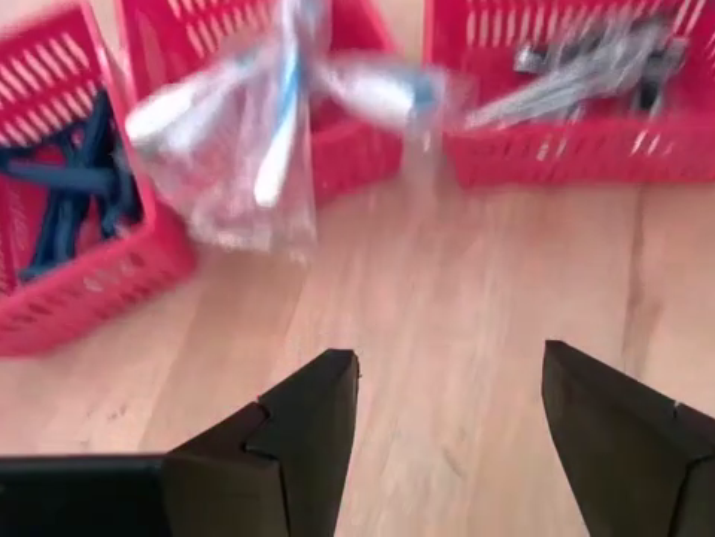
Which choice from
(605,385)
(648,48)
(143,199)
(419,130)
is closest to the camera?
(605,385)

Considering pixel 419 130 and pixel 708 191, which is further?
pixel 708 191

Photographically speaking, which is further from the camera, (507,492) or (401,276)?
(401,276)

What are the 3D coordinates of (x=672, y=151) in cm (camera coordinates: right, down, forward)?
(12.6, -4.7, 18.1)

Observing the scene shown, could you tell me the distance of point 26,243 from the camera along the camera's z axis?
0.888 ft

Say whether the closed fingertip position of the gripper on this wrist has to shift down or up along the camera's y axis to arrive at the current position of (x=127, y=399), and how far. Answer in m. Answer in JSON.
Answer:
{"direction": "down", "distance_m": 0.038}

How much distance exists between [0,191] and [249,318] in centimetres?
16.7

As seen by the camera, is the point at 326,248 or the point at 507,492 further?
the point at 326,248

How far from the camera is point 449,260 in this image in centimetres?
21.9

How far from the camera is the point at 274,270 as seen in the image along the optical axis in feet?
0.77

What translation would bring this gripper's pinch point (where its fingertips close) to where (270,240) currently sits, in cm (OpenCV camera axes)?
(-4.7, -2.9, 4.4)

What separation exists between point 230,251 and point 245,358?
5.6 centimetres

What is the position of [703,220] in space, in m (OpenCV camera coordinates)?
(0.155, -0.022, 0.201)

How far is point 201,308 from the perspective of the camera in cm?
23.5

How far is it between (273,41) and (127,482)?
0.22 m

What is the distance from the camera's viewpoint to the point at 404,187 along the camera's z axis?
23.9cm

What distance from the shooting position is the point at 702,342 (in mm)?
181

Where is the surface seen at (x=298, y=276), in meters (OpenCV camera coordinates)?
(-0.027, 0.004, 0.231)

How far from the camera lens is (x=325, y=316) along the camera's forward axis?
22.0cm

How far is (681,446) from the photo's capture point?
0.189ft

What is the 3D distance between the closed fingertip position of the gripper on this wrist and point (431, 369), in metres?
0.10

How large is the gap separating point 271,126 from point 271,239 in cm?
5.3

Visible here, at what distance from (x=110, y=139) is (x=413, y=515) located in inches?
9.31

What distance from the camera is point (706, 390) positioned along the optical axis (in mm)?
174

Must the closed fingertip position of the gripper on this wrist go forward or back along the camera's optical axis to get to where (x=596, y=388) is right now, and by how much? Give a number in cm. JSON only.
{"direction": "back", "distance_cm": 3.1}

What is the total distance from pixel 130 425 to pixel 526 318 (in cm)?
17.8

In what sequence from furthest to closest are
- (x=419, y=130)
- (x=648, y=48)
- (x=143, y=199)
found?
(x=648, y=48) → (x=143, y=199) → (x=419, y=130)
